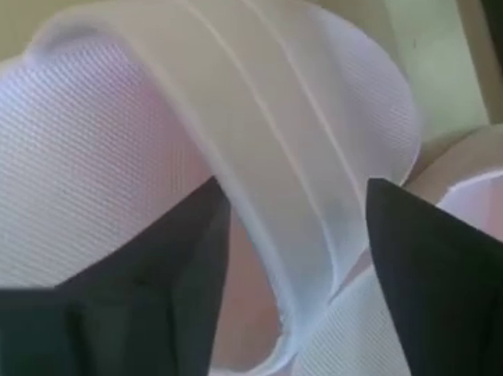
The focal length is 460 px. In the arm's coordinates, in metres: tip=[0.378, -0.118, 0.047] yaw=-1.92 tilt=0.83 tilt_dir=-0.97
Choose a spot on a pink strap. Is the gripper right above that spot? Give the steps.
Pink strap: pixel (269, 206)
Spot straight below the gripper: (285, 216)
Offset right in the image ~ -0.005 m
Offset up in the image ~ 0.002 m
Image right, in the arm's axes = (cos(yaw), sin(yaw)) = (cos(-1.92), sin(-1.92)) = (-0.342, -0.940)
Image up, in the arm's axes = (-sin(yaw), cos(yaw)) = (0.940, -0.342)
Move = offset right * image right + offset up * image up = -0.005 * (-0.342, -0.940) + 0.002 * (0.940, -0.342) = (0.004, 0.004) m
Target = tip + move = (0.378, -0.118) + (0.004, 0.004) = (0.382, -0.114) m
Length of the move = sqrt(0.004**2 + 0.004**2) = 0.006 m
Lined up (within 0.02 m)? 0.006 < 0.02, so yes
